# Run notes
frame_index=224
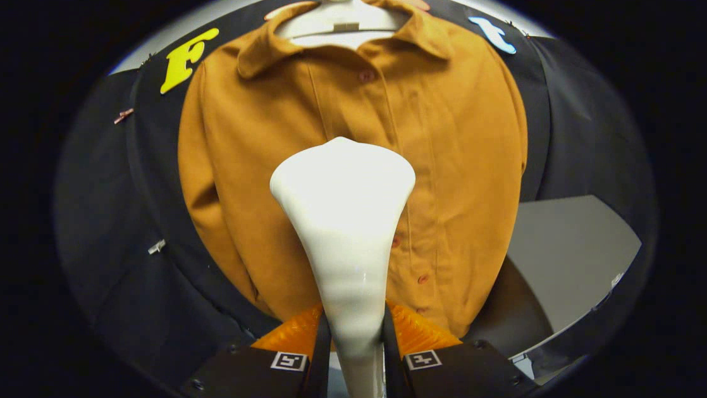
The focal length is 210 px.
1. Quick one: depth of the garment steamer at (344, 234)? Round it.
0.11 m
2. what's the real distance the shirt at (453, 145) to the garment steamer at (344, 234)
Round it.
0.15 m
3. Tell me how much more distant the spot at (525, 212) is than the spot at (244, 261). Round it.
0.07 m
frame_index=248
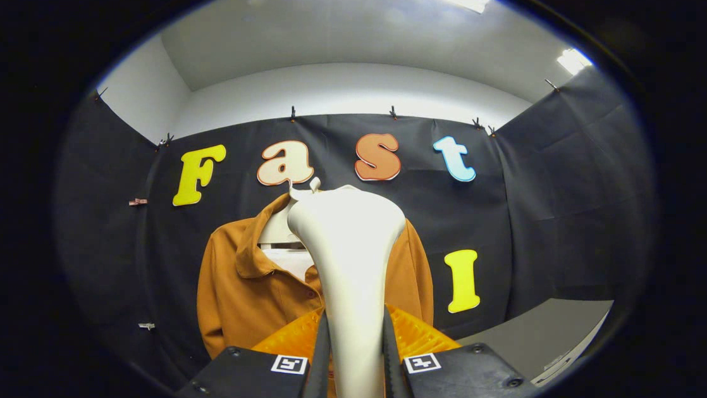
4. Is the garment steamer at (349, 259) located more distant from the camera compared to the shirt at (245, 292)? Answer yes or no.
no
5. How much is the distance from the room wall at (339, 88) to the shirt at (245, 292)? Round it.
1.47 m
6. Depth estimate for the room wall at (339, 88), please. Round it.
1.27 m
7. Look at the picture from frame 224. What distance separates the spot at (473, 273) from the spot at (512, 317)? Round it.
0.11 m
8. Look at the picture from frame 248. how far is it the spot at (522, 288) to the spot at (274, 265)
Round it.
1.16 m
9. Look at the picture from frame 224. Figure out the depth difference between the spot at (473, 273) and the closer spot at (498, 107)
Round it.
0.06 m
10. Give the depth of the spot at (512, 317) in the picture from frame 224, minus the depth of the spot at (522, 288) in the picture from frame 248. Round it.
-0.53 m
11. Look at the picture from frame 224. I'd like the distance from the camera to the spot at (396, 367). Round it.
0.06 m
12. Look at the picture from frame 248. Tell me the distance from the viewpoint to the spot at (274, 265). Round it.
0.28 m
